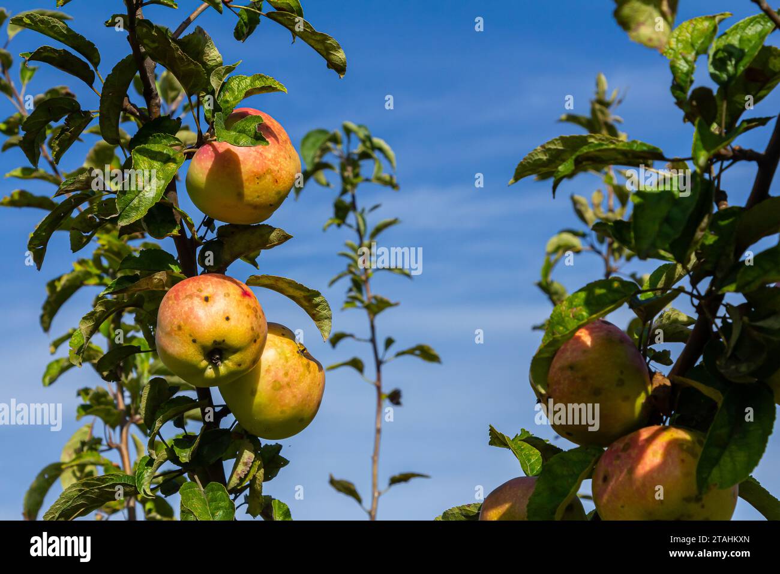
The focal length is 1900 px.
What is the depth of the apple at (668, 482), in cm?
113.2
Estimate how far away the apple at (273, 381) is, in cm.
128.2
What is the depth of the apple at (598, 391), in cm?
117.1
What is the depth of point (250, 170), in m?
1.262
